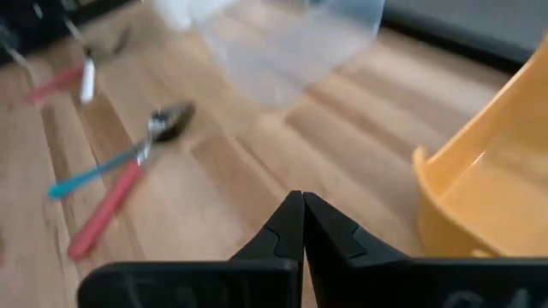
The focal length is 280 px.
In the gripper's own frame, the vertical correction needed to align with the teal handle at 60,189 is 8.1 cm down.
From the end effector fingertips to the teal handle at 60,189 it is 30.3 cm.
